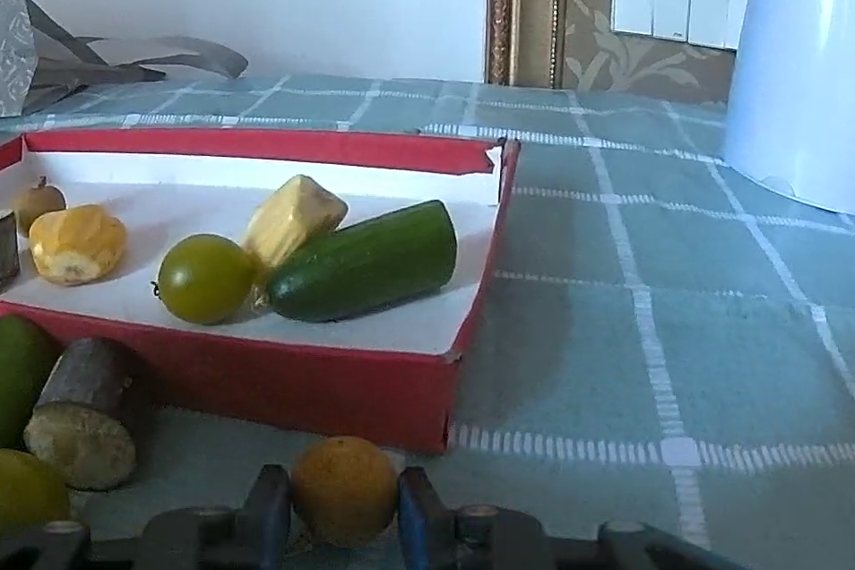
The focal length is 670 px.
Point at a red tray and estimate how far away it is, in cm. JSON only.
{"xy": [326, 377], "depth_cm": 18.8}
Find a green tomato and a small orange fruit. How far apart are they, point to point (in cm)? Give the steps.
Green tomato: pixel (4, 494), depth ~ 14.9 cm
Small orange fruit: pixel (343, 488), depth ~ 13.6 cm
Difference in the image plane ~ 8.6 cm
Depth difference = 14.9 - 13.6 = 1.3 cm
Distance = sqrt(difference in the image plane**2 + depth difference**2) = sqrt(8.6**2 + 1.3**2) = 8.7 cm
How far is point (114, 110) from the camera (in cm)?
56.4
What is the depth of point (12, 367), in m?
0.192
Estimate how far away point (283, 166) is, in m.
0.362
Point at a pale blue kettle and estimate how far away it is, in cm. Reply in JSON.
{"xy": [848, 47], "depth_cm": 31.7}
